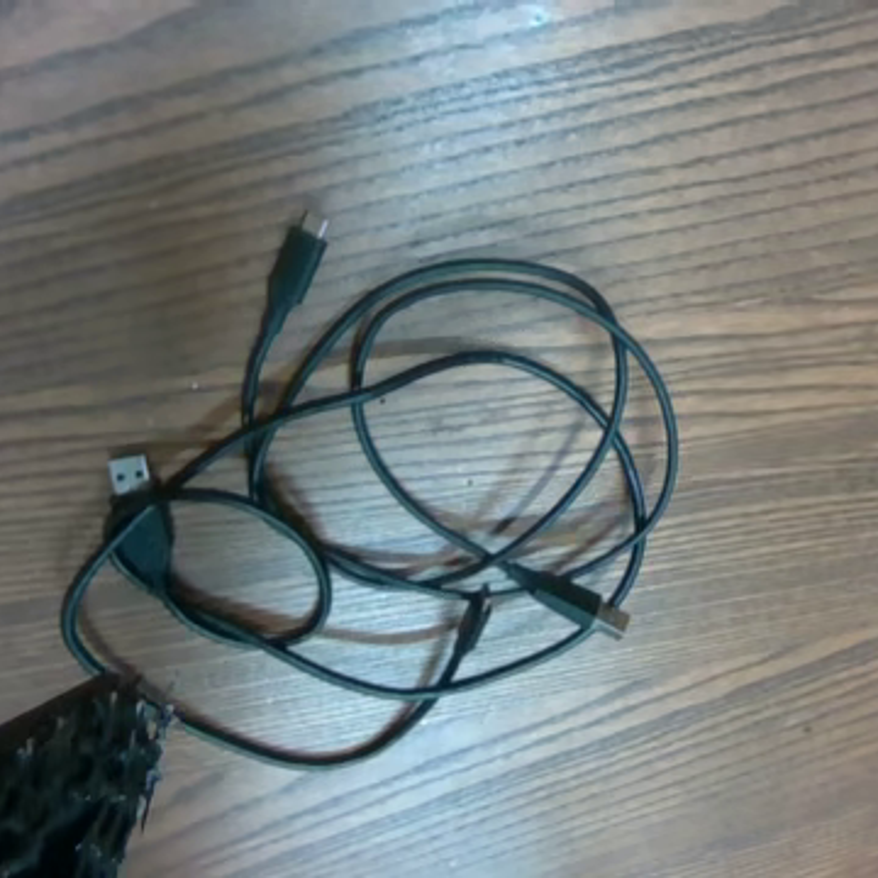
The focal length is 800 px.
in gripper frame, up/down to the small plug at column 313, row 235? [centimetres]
Up: 2.0 cm

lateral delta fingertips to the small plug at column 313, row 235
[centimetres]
Left: 7.2 cm

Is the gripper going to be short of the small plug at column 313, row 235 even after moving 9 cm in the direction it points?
Yes

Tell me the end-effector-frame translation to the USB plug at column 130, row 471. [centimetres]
Left: 13.7 cm; down: 5.4 cm; forward: 16.2 cm

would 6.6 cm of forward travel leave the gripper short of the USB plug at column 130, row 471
Yes

